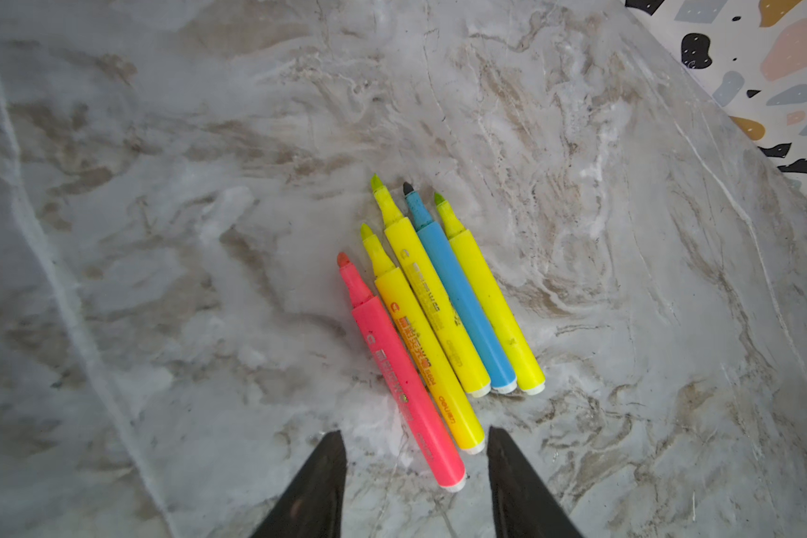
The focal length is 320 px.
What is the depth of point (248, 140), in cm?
15.5
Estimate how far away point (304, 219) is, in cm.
16.0
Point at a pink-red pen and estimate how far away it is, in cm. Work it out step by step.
Location: (373, 319)
Endpoints: (339, 254), (458, 490)
Size in pixels = √((458 - 339)² + (490 - 254)²) = 264 px
Physical size ≈ 12.1 cm
Distance = focal length · physical size / size in pixels = 320 · 12.1 / 264 = 14.7 cm
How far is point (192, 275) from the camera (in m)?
0.137
